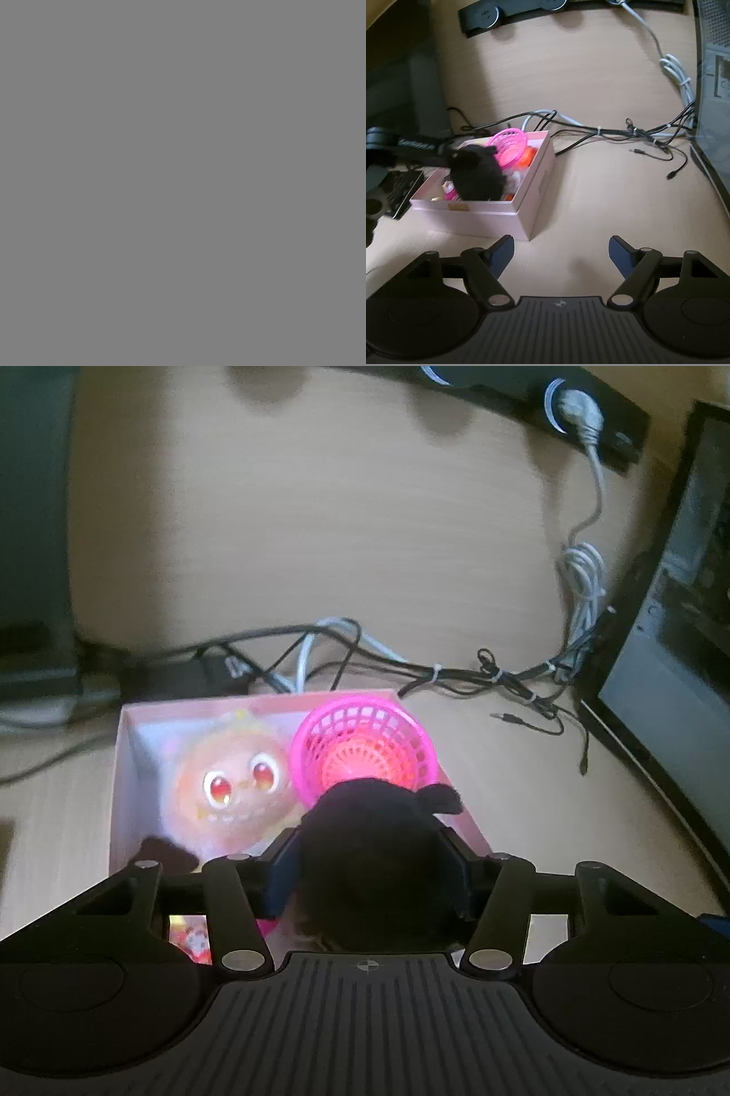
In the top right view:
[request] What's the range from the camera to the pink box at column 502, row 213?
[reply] Approximately 24.3 cm
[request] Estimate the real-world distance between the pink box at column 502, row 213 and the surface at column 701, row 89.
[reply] Approximately 38.0 cm
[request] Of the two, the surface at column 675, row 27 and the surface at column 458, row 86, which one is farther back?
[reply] The surface at column 458, row 86
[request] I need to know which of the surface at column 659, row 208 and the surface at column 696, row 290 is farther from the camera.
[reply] The surface at column 659, row 208
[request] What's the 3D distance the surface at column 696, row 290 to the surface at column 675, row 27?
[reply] Approximately 46.4 cm
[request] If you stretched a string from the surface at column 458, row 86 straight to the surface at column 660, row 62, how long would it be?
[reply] Approximately 49.1 cm
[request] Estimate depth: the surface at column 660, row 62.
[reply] Approximately 31.8 cm
